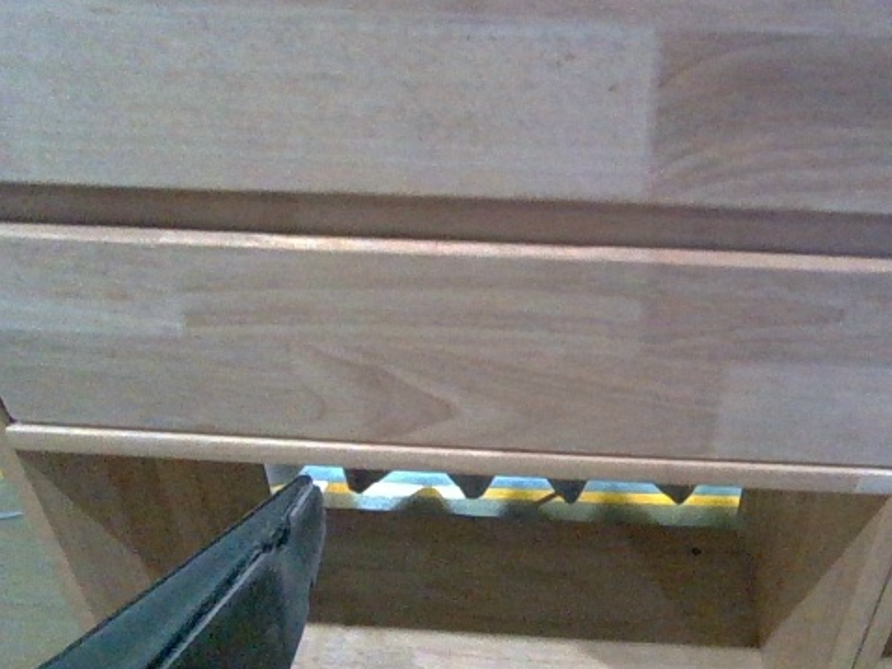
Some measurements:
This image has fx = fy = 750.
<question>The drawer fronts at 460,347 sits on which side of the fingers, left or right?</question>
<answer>left</answer>
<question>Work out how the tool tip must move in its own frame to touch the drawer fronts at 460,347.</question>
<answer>5.9 centimetres left, then 13.8 centimetres down, then 29.1 centimetres forward.</answer>
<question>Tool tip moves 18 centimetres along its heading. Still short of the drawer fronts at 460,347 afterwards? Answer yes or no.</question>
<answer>Yes.</answer>
